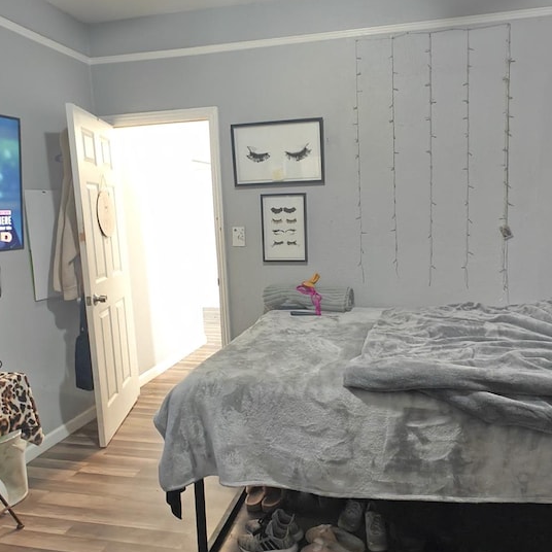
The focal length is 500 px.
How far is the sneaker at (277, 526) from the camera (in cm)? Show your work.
Opposite edges: (245, 528), (303, 534)
Actual span parallel to the image plane ~ 24.7 cm
Apparent span = sqrt((303 - 245)**2 + (534 - 528)**2) = 58 px
Depth = focal length * actual span / apparent span = 500 * 24.7 / 58 = 212.9 cm
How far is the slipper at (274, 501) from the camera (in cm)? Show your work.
Opposite edges: (267, 486), (267, 512)
Actual span parallel to the image plane ~ 11.8 cm
Apparent span = 512 - 486 = 26 px
Depth = focal length * actual span / apparent span = 500 * 11.8 / 26 = 226.9 cm
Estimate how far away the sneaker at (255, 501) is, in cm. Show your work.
Opposite edges: (254, 486), (254, 512)
Actual span parallel to the image plane ~ 12.4 cm
Apparent span = 512 - 486 = 26 px
Depth = focal length * actual span / apparent span = 500 * 12.4 / 26 = 238.5 cm
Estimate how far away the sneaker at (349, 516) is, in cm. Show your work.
Opposite edges: (357, 500), (346, 531)
Actual span parallel to the image plane ~ 14.4 cm
Apparent span = sqrt((357 - 346)**2 + (531 - 500)**2) = 33 px
Depth = focal length * actual span / apparent span = 500 * 14.4 / 33 = 218.2 cm
